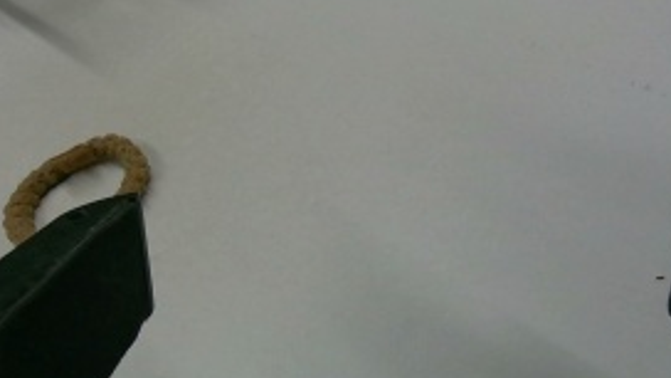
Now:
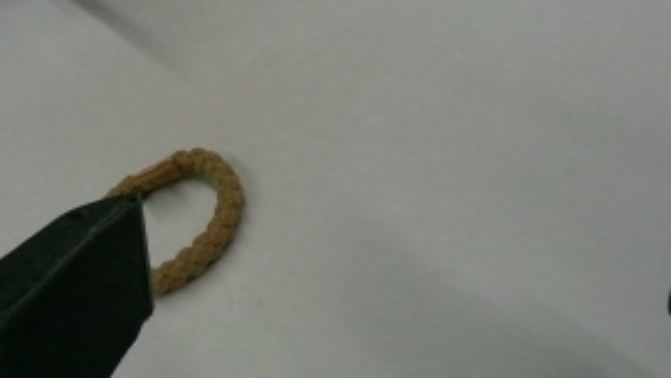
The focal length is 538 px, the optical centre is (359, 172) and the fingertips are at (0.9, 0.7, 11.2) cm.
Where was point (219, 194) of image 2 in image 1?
[126, 171]
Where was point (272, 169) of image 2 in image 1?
[177, 150]
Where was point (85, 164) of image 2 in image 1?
[10, 154]
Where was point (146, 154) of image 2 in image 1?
[67, 142]
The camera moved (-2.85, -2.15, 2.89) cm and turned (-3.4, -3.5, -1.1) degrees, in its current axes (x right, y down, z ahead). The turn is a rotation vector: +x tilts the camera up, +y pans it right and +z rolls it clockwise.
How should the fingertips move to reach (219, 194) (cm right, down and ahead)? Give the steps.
In image 1: (126, 171)
Lens distortion: small
Without the rotation = (126, 171) rotated by (3.4, 3.5, 1.1) degrees = (164, 135)
Shift in y = 135 − 194 = -59 px
Pixels from centre = 135 − 172 = -37 px
Depth = (focal length × move down − pixels from centre × move ahead) ÷ shift = (538 × (-2.15) − (-37) × 2.89) ÷ (-59) = (-1156.7 − (-106.93)) ÷ (-59) = -1049.77 ÷ (-59) = 17.8 cm
Right of the camera = (x − centre x) × depth ÷ focal length = (219 − 359) × 17.8 ÷ 538 = -4.6 cm
Down from the camera = (y − centre y) × depth ÷ focal length = (194 − 172) × 17.8 ÷ 538 = 0.7 cm
Offset = (right, down, depth) − fingertips = (-4.6, 0.7, 17.8) − (0.9, 0.7, 11.2) = (-5.5, 0.0, 6.6) cm
Is that point where the fingertips would close? no
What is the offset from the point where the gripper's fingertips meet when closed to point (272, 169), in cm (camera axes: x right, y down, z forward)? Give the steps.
In image 1: (177, 150)
Lens distortion: small
Without the rotation = (177, 150) rotated by (3.4, 3.5, 1.1) degrees = (213, 115)
Shift in x = 213 − 272 = -59 px
Pixels from centre = 213 − 359 = -146 px
Depth = (focal length × move right − pixels from centre × move ahead) ÷ shift = (538 × (-2.85) − (-146) × 2.89) ÷ (-59) = (-1533.3 − (-421.94)) ÷ (-59) = -1111.36 ÷ (-59) = 18.8 cm
Right of the camera = (x − centre x) × depth ÷ focal length = (272 − 359) × 18.8 ÷ 538 = -3.0 cm
Down from the camera = (y − centre y) × depth ÷ focal length = (169 − 172) × 18.8 ÷ 538 = -0.1 cm
Offset = (right, down, depth) − fingertips = (-3.0, -0.1, 18.8) − (0.9, 0.7, 11.2) = (-3.9, -0.8, 7.6) cm
Is that point where the fingertips would close? no
